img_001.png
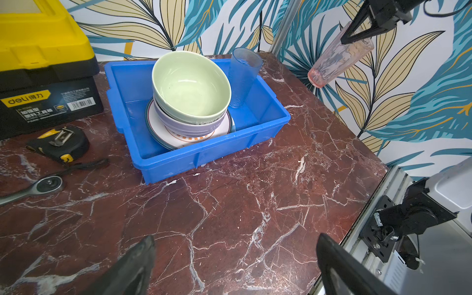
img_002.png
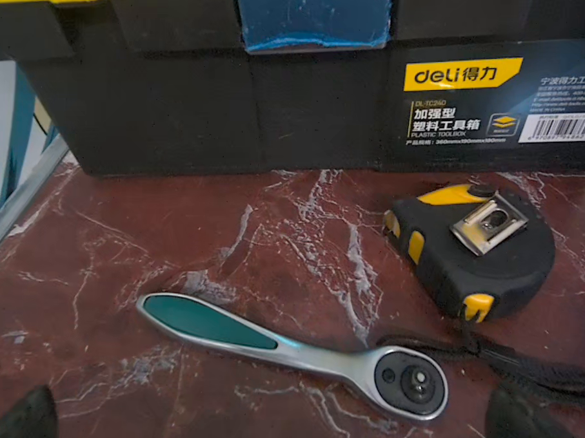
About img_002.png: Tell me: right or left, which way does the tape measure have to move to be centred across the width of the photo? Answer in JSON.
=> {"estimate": "left"}
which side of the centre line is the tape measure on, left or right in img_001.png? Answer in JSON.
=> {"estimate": "left"}
